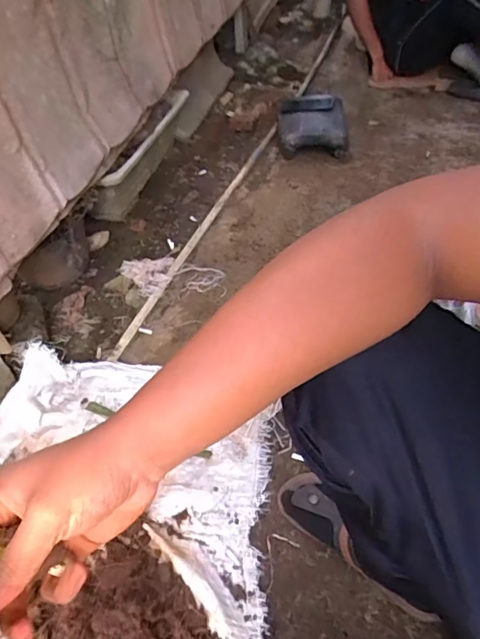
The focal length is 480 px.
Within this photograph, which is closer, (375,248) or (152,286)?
(375,248)

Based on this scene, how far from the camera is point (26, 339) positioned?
0.97m

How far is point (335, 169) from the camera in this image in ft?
4.62

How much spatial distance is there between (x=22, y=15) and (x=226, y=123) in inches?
35.51

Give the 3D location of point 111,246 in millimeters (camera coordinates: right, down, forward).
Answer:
(-329, -186, 1214)

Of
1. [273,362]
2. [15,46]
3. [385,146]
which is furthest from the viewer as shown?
[385,146]

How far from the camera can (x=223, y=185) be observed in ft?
4.57

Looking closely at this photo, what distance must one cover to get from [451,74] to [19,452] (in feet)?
5.49

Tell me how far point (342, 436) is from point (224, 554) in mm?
430

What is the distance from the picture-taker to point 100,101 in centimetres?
100.9

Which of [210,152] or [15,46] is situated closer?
[15,46]

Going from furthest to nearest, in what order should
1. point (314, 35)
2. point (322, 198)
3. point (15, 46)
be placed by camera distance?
point (314, 35) > point (322, 198) > point (15, 46)

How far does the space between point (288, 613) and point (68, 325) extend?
0.72m

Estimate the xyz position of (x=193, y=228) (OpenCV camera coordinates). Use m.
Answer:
(-0.127, -0.242, 1.280)

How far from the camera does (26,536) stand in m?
0.26

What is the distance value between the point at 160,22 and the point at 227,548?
46.77 inches

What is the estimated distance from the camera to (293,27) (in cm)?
226.5

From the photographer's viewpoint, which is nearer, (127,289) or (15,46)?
(15,46)

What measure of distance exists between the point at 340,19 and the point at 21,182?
6.310 ft

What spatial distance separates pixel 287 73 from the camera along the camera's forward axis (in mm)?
1824

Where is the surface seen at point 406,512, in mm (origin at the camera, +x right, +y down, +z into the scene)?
(129, 150, 371)

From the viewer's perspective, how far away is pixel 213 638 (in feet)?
2.07

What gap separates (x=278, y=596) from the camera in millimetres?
665
